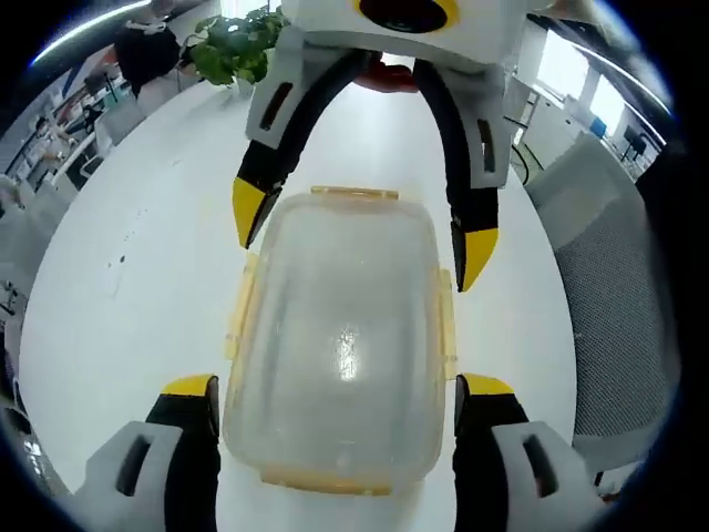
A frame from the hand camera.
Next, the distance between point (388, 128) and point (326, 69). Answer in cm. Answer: 30.8 centimeters
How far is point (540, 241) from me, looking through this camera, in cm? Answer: 23.2 centimeters
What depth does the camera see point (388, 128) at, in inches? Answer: 13.6 inches
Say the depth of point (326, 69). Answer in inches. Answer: 3.3 inches
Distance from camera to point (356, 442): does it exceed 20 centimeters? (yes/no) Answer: no
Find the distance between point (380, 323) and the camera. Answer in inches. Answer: 6.9 inches
